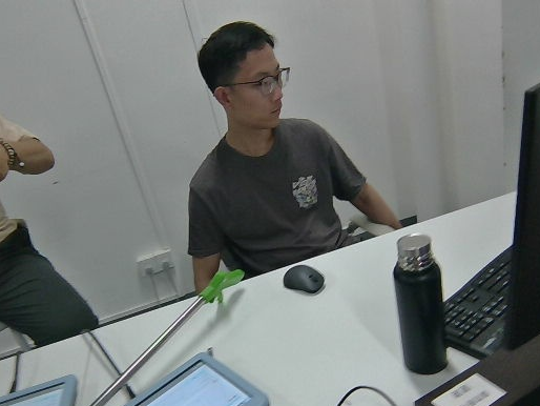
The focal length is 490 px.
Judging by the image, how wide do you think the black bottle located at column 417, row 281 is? roughly 7.0 cm
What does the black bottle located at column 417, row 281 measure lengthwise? around 23.4 cm
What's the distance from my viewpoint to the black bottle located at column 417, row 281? It's roughly 74.5 cm from the lens.
